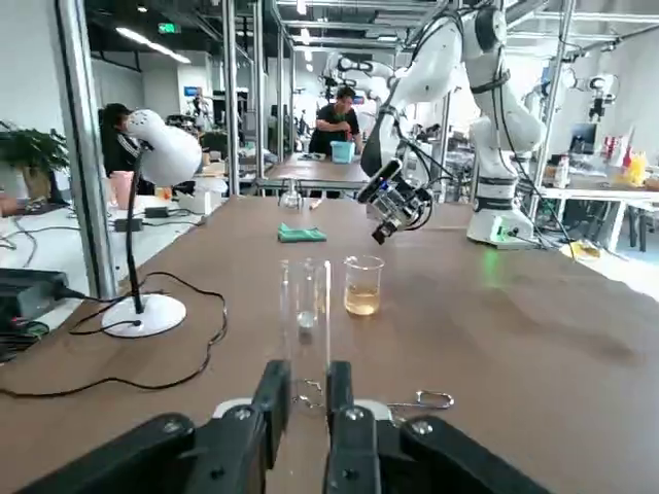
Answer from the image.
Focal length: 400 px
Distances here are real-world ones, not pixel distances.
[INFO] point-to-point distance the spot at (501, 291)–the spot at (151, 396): 737 mm
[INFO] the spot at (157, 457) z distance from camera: 95 mm
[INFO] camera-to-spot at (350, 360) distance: 618 mm
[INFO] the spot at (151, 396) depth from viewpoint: 521 mm
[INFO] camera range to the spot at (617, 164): 2699 mm
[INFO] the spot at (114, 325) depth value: 648 mm
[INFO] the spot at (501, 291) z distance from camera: 903 mm
